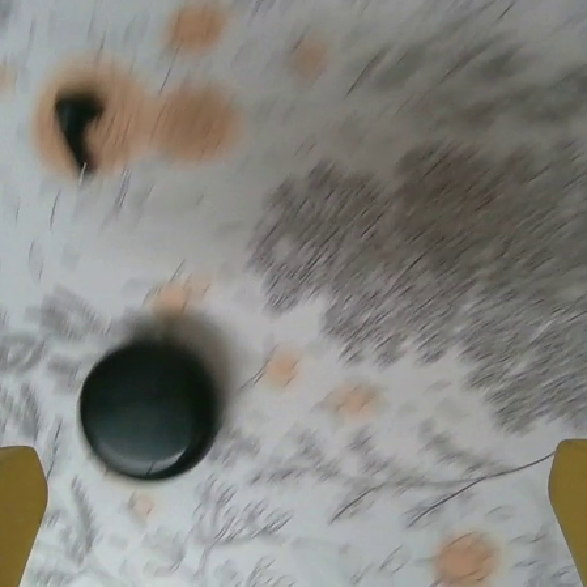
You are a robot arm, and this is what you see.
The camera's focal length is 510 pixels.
In photo terms, if a rope tied to the small black earbud located at [76, 110] is pulled rightwards, does the small black earbud located at [76, 110] move toward the centre or away from the centre? Answer: toward the centre
Which direction, right or left, would a camera pan that heads away from the black disc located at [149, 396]? Answer: right
From the camera's own point of view, is the black disc toward its left or right? Answer: left
Rotating the picture 90 degrees counterclockwise, which would sit farther right, the small black earbud located at [76, 110] or the black disc? Answer: the black disc
Should the camera swing left or right to carry the small black earbud located at [76, 110] away from the centre of the view? Answer: right
